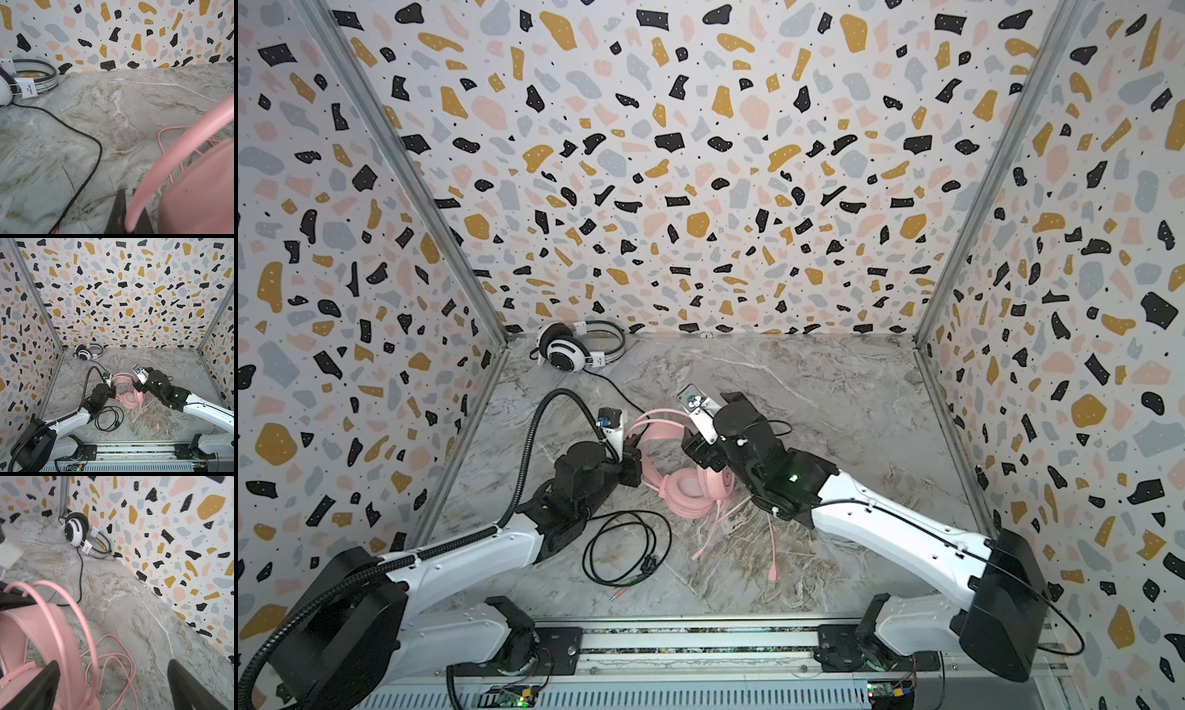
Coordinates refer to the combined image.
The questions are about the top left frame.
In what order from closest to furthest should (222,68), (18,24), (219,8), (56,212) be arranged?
1. (56,212)
2. (18,24)
3. (219,8)
4. (222,68)

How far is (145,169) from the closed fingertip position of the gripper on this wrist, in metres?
0.17

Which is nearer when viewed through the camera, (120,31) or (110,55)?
(120,31)

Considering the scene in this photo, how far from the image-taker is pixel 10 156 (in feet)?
0.89

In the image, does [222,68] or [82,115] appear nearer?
[82,115]

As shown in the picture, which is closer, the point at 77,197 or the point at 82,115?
the point at 77,197

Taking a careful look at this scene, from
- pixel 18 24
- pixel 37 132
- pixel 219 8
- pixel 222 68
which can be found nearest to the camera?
pixel 37 132

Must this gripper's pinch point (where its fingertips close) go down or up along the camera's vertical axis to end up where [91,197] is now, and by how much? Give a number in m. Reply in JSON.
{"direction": "down", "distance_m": 0.070}

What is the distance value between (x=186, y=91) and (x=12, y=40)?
532 millimetres

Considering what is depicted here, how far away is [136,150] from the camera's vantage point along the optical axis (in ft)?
0.90

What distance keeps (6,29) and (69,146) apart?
13.87 inches

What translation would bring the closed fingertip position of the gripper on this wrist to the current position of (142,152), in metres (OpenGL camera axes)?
(0.046, -0.016, -0.179)

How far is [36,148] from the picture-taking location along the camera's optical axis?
281 millimetres

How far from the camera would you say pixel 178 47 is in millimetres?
516

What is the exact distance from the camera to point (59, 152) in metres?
0.27

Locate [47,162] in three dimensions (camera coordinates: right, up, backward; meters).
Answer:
(-0.129, -0.082, -0.259)

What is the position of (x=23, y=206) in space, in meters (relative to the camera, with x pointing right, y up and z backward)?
(-0.143, -0.130, -0.213)

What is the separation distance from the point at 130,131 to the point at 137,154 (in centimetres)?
5.9

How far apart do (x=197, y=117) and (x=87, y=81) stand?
0.34 m

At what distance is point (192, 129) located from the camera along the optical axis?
4.3 cm

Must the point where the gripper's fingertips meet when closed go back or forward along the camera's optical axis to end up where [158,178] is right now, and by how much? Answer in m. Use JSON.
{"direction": "back", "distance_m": 0.042}

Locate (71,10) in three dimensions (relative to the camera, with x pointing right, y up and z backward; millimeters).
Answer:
(-123, 273, -388)

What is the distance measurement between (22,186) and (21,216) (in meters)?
0.04

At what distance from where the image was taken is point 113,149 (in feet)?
0.91

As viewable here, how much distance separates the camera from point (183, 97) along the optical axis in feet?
1.28

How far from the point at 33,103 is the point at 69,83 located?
0.11 m

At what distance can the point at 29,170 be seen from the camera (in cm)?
25.1
